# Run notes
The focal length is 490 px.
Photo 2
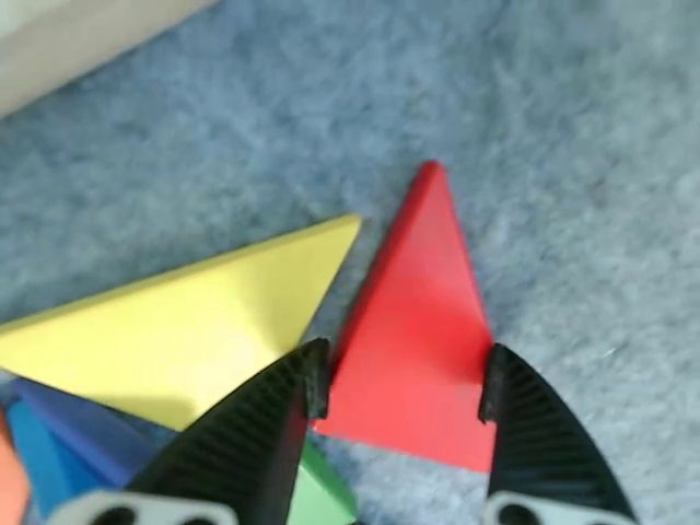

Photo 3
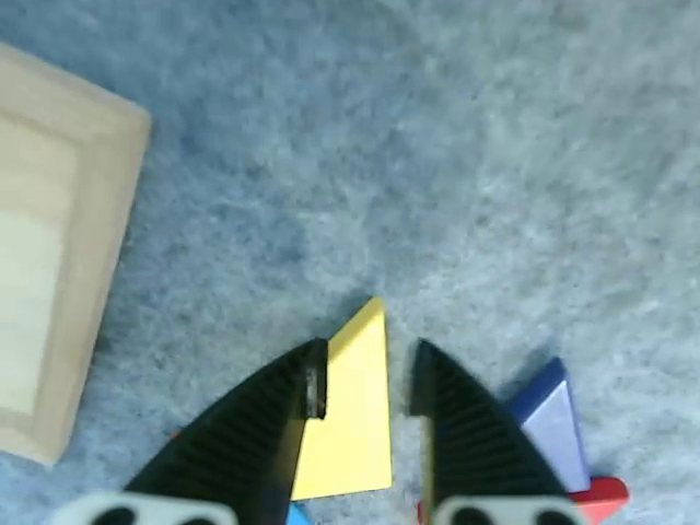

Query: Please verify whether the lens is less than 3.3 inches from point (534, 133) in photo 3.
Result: no
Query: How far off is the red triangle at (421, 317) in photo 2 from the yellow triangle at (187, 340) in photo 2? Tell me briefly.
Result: Just about 2.2 inches.
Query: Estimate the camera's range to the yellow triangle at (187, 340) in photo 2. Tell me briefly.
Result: Close to 4.7 inches.
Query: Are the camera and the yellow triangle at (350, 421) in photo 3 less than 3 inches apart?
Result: no
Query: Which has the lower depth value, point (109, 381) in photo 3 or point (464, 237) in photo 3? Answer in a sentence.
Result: Point (464, 237) in photo 3 is in front.
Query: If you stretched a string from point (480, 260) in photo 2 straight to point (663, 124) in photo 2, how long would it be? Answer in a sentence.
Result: I'd say 2.0 inches.
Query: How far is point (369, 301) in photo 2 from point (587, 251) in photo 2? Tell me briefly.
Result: 2.2 inches or so.
